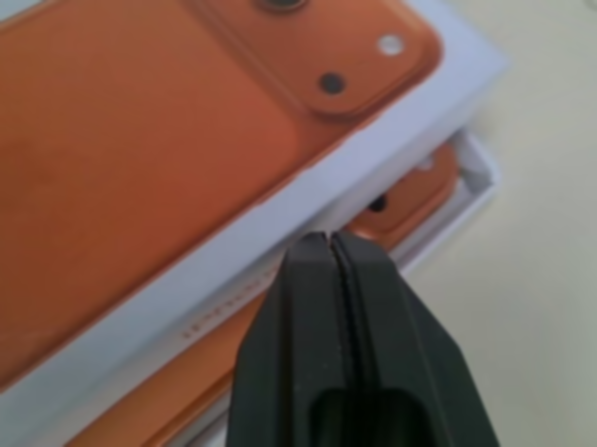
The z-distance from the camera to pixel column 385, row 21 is 12.3 cm.
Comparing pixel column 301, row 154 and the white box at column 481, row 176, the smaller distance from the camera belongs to pixel column 301, row 154.
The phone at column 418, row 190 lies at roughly 14.1 cm from the camera.
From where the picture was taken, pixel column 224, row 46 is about 11.4 cm away.
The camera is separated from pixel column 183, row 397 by 11.1 cm.
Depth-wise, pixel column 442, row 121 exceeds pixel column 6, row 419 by 3.8 cm.
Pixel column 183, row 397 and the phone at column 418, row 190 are 8.7 cm apart.
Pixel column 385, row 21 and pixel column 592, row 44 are 14.9 cm apart.
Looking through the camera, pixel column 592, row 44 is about 21.5 cm away.
